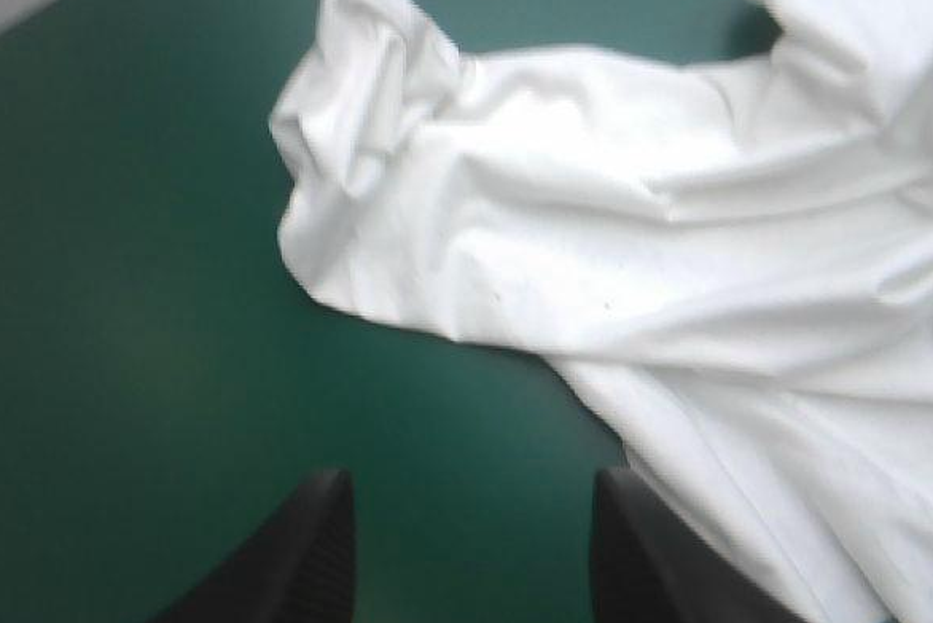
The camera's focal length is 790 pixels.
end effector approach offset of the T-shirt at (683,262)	25.8 centimetres
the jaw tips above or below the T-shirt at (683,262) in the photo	Below
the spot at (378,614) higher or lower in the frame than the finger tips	Lower
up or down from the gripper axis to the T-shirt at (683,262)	Down
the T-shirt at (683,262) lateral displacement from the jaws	Right: 10.2 centimetres
